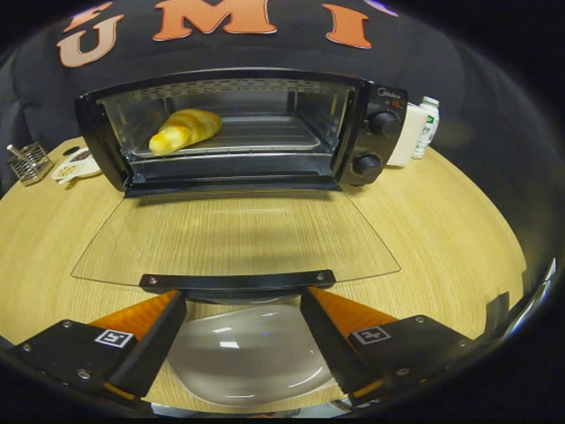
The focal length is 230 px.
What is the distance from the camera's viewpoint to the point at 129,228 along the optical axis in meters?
0.227

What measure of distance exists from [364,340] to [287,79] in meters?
0.238

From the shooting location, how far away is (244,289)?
15.9cm

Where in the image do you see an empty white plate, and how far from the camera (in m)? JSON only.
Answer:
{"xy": [244, 359], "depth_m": 0.135}

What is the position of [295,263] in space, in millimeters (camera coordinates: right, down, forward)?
(14, 58, 220)

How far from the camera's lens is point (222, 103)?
39.7 centimetres

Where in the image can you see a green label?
[427,126]

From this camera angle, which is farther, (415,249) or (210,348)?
(415,249)

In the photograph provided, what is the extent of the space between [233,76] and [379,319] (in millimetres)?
241

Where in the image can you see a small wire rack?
(28, 162)

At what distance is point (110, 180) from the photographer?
0.750ft

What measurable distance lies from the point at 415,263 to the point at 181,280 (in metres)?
0.255

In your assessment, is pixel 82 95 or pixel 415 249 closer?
pixel 82 95

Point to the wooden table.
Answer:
[459, 233]

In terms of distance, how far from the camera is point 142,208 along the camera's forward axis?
25.5 centimetres

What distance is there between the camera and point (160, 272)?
0.192m

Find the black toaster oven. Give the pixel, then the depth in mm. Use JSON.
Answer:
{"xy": [376, 143], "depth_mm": 235}

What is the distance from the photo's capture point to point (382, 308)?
0.192 metres

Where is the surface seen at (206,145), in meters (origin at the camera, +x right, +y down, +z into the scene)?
(-0.092, -0.095, 0.259)

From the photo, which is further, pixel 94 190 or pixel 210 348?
pixel 94 190

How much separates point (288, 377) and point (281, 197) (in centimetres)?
23.5

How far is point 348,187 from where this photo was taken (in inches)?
12.72

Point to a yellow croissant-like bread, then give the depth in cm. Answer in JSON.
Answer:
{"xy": [185, 130], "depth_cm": 23.0}
